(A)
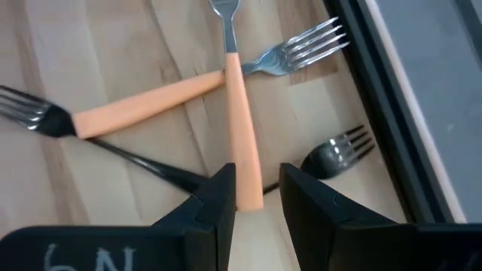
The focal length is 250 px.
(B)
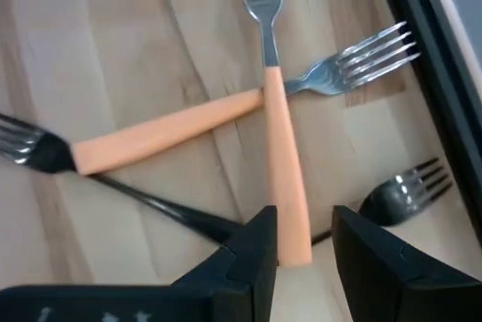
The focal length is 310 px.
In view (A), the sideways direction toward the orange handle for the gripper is left.
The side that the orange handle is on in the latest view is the left.
